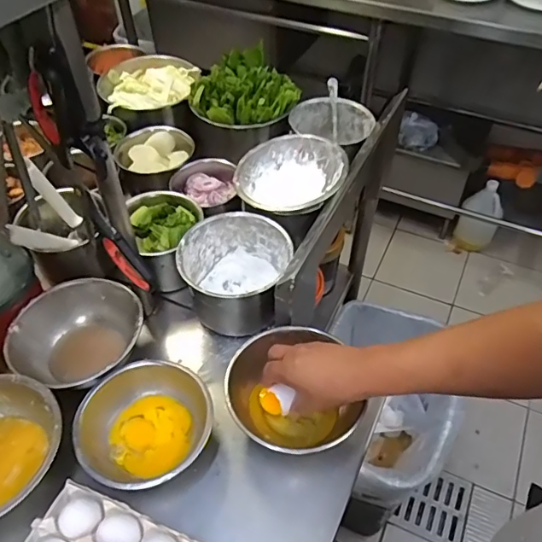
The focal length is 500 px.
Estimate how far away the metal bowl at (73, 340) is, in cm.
68.2
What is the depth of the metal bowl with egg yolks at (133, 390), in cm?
59.1
